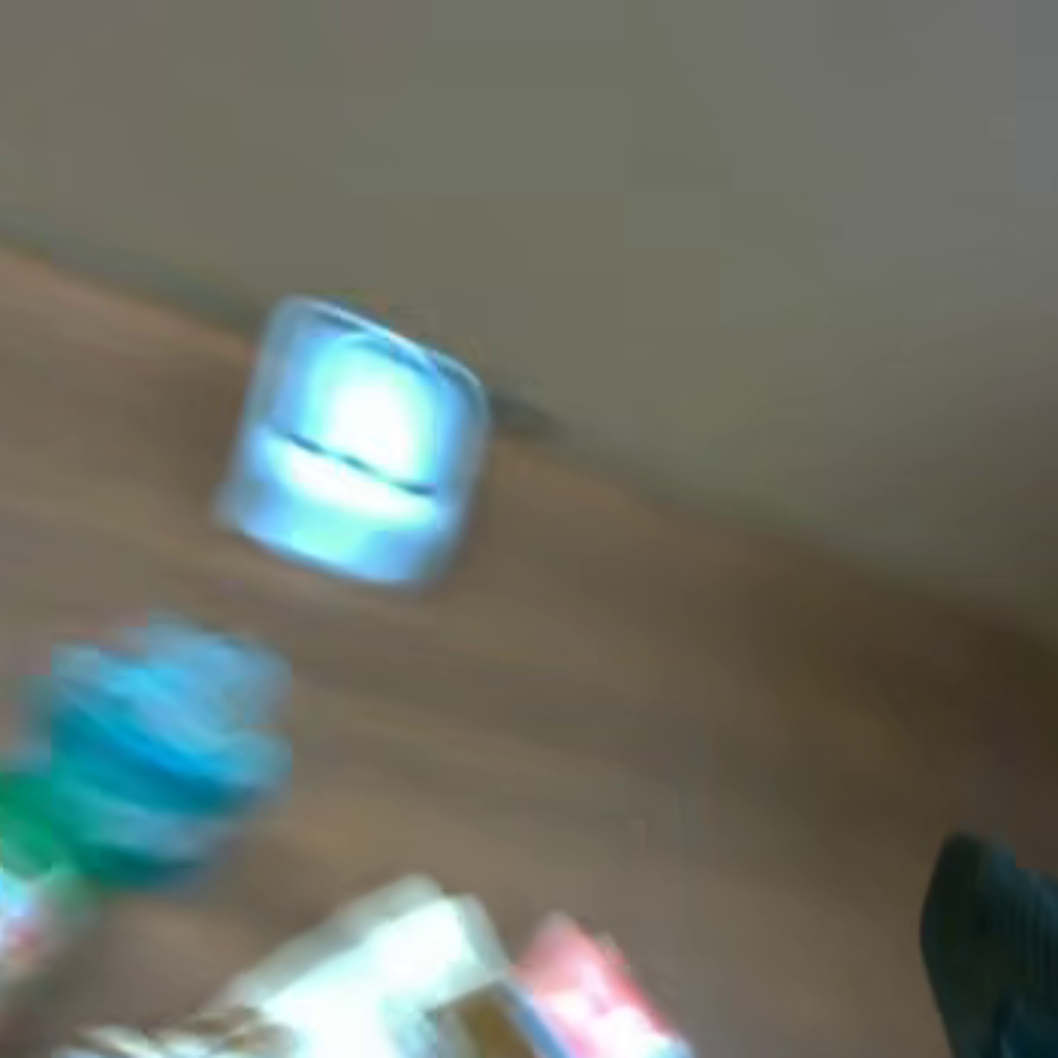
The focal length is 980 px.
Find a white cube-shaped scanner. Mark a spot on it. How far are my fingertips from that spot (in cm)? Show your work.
Where the fingertips would meet: at (428, 890), depth ≈ 9.5 cm
White cube-shaped scanner: at (366, 411), depth ≈ 55.1 cm
Forward = object depth - fingertip depth = 55.1 - 9.5 = 45.6 cm
Right of the fingertips ≈ -4.0 cm
Down from the fingertips ≈ -10.8 cm
Straight-line distance = √(forward² + right² + down²) = √(45.6² + (-4.0)² + (-10.8)²) = 47.0 cm
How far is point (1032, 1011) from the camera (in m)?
0.079
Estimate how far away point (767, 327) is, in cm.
63.7
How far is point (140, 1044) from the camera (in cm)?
38.1
